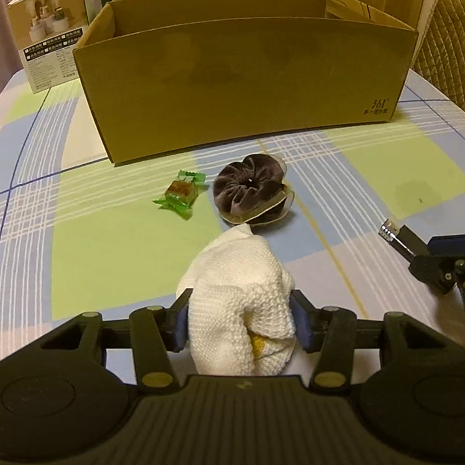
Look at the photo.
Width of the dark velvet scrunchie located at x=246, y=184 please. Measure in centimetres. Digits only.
5.9

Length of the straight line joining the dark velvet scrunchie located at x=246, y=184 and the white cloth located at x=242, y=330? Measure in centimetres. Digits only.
12.7

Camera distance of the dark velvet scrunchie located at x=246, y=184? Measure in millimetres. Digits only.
223

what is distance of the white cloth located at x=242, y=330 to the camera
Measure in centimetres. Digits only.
12.2

